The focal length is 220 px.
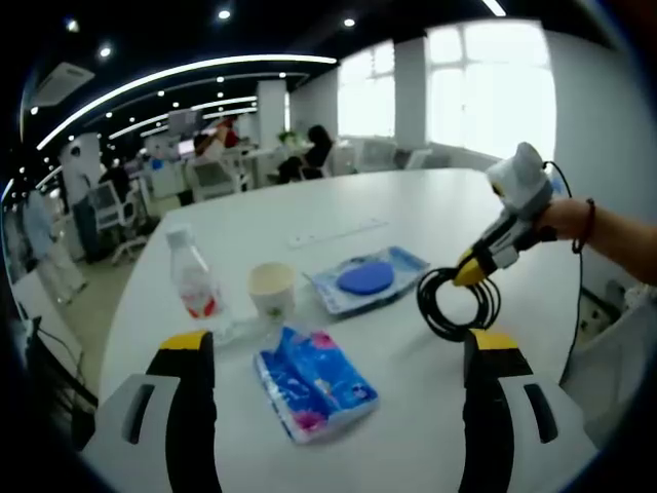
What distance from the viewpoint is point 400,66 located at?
2351 millimetres

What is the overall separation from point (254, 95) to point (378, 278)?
22.203ft

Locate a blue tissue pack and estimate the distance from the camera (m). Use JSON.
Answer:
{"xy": [313, 382], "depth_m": 0.190}

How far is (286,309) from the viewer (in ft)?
0.89

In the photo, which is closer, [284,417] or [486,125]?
[284,417]

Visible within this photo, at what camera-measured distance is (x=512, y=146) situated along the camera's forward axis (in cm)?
156.5

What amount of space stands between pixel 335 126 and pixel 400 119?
76.23 inches

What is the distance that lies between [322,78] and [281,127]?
1652 millimetres

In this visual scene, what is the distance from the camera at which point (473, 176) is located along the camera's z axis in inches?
55.61

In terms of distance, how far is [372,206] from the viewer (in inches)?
28.49

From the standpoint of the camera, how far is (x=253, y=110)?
5196 millimetres

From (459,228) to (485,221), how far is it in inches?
6.21

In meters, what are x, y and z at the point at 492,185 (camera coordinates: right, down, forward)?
(0.187, -0.067, 0.210)

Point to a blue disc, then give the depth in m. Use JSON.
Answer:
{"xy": [368, 277], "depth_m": 0.377}

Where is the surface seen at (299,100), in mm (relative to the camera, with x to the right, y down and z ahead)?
(-1096, -4036, 5282)

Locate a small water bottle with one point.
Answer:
(193, 272)

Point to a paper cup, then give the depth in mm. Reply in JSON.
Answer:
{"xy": [272, 288], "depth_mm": 263}

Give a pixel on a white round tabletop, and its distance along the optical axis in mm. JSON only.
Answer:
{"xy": [411, 205], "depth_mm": 742}

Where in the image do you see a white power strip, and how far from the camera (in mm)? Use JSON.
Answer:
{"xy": [334, 233], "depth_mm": 553}

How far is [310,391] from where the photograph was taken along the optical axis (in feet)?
0.61

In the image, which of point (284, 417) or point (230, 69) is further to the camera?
point (230, 69)

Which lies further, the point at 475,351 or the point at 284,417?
the point at 284,417

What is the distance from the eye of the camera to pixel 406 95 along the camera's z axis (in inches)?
98.94
